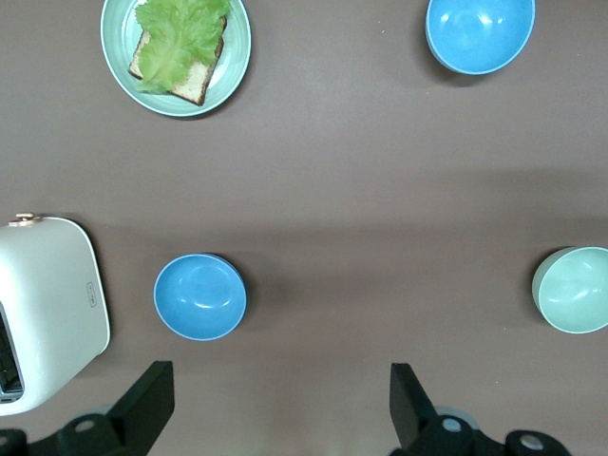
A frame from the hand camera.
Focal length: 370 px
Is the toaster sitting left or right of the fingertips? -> left
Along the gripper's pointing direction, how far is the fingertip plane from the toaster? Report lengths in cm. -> 30.0
